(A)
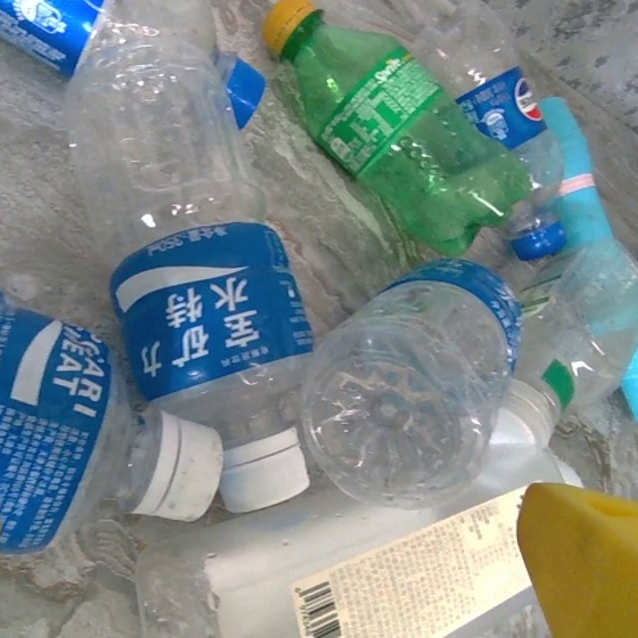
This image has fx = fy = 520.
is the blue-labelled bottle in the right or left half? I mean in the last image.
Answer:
left
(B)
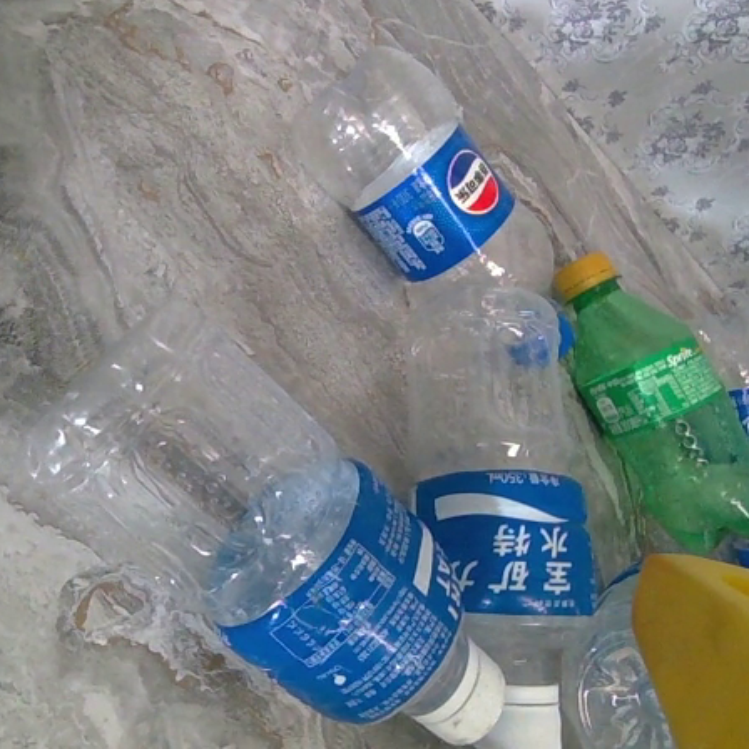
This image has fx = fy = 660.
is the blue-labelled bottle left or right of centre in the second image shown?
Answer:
left
